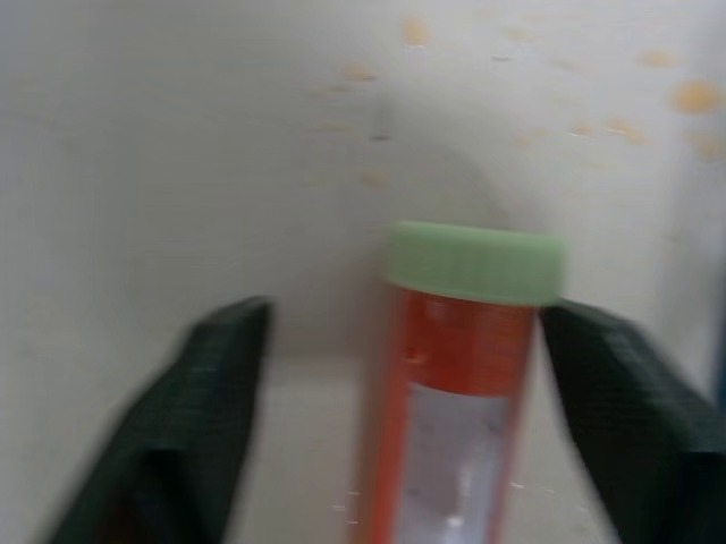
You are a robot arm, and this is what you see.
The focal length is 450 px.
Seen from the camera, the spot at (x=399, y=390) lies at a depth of ten centimetres.
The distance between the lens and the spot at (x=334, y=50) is ten centimetres.
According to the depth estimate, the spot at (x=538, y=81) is eleven centimetres from the camera.
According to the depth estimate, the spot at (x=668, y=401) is six centimetres from the camera.
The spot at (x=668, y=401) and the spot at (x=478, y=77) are eight centimetres apart.
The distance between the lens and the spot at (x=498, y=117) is eleven centimetres.
